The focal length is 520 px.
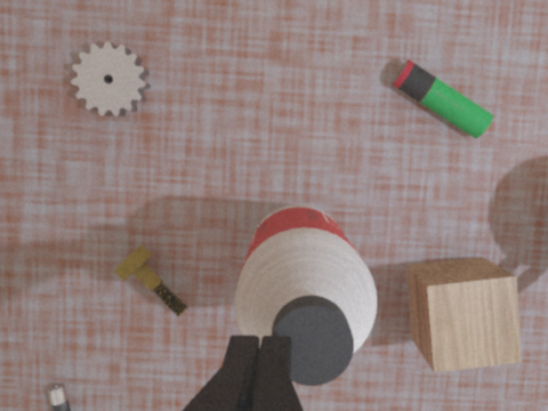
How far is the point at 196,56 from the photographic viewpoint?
1.097 feet

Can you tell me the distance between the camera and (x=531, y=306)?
1.150 ft

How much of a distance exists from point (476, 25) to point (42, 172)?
0.970 feet

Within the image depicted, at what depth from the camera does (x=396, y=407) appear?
36.0 cm

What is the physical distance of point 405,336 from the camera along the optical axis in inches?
13.94

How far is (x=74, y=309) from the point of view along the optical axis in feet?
1.165

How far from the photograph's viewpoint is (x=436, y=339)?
300mm

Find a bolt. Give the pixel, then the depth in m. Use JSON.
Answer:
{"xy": [148, 279], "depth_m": 0.335}

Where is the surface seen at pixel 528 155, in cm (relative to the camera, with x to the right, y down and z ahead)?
(16.9, -3.3, 33.8)

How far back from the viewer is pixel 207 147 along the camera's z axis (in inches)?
13.43

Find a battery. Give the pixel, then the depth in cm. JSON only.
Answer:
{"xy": [442, 99], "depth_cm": 31.7}

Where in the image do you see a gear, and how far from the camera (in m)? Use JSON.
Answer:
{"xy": [102, 74], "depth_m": 0.324}

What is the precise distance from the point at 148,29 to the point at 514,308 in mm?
281

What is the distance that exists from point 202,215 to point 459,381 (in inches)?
8.35

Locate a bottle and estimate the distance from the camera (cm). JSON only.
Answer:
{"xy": [305, 283], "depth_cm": 20.8}

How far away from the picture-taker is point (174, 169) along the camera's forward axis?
1.126 feet

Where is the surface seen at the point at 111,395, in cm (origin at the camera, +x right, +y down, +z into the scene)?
(-11.1, 13.0, 36.2)

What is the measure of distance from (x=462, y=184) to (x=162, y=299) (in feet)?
0.706

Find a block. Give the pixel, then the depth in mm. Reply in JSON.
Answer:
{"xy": [464, 313], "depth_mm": 298}
